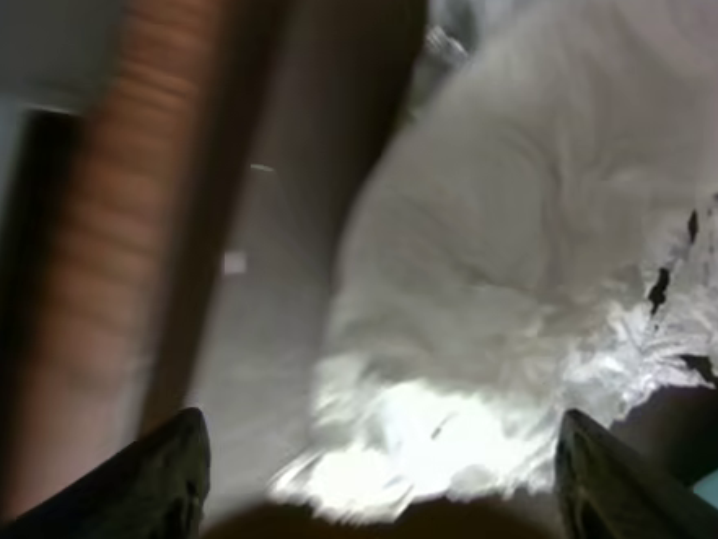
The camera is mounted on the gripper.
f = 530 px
(1) Is the distance from the camera to point (378,4) smaller than the distance from the camera to point (82,446)?
Solution: yes
(2) What depth would a depth sensor at the camera report for point (577,264)?
Solution: about 14.3 cm
(3) How far away from the viewer does point (191,85) sit?
Solution: about 14.5 cm
(4) please estimate depth for point (109,129)
Solution: about 14.8 cm
(5) From this vantage point, how far off is point (645,101)?
Solution: about 13.8 cm
(6) At what distance from the camera does point (331,329) appear?
Solution: about 15.1 cm
